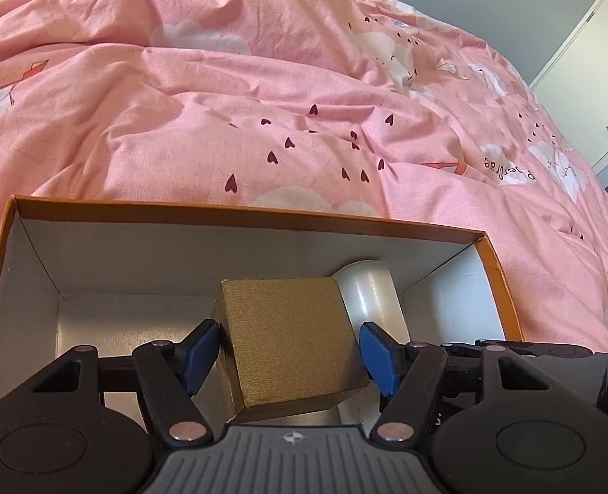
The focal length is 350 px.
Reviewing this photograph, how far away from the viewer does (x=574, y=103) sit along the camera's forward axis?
60.19 inches

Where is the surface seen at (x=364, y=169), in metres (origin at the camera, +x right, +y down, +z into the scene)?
(0.063, -0.079, 0.354)

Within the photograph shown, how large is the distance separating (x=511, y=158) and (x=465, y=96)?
0.623ft

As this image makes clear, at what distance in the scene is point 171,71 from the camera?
33.5cm

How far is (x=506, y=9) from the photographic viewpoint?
4.488ft

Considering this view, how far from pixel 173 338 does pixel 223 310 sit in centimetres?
10.3

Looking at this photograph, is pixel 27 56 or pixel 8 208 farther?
pixel 27 56

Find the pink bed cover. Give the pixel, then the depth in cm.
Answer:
[196,116], 29.5 cm

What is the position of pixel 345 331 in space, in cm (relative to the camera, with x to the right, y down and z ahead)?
(1.7, 3.5, 14.6)

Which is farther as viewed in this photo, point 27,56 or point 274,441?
point 27,56

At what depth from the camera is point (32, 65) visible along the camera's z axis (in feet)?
0.826

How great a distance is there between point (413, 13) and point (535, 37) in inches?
55.84

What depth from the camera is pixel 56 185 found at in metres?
0.200

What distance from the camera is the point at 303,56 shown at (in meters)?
0.407

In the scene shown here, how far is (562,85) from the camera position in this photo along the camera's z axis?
1.592m

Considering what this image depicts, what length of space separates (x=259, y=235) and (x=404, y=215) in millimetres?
198

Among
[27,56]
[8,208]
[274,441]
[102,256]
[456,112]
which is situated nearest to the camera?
[274,441]

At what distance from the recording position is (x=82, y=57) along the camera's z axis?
263 mm
